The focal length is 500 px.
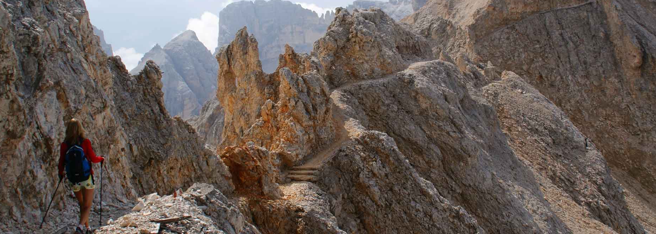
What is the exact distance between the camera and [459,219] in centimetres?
1725

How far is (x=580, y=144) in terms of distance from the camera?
3074 cm

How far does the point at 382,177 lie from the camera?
1761 cm

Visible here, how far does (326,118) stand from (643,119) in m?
30.2

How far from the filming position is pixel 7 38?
7.93m

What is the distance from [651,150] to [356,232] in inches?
1205

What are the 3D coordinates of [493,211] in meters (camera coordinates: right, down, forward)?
(6.78, 3.87, 20.25)

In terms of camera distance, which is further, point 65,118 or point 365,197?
point 365,197

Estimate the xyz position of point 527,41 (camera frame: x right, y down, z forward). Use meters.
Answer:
(18.24, -6.88, 45.16)

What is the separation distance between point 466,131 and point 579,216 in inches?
331

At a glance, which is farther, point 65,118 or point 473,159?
point 473,159

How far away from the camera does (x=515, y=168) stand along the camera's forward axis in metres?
25.5

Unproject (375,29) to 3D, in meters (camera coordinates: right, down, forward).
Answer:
(2.78, -5.02, 28.66)

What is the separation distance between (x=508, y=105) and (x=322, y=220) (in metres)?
21.4

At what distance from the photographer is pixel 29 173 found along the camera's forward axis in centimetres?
824

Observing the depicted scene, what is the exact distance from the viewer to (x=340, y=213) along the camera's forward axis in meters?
16.5

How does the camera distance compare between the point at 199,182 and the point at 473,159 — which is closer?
the point at 199,182

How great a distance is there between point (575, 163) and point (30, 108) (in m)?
28.8

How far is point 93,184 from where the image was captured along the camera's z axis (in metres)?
7.85

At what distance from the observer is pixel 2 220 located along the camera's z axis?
7.29m

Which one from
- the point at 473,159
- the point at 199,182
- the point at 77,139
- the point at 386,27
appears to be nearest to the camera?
the point at 77,139

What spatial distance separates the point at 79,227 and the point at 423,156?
16.0 meters

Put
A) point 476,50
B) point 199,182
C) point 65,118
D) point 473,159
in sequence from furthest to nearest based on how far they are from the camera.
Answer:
1. point 476,50
2. point 473,159
3. point 199,182
4. point 65,118
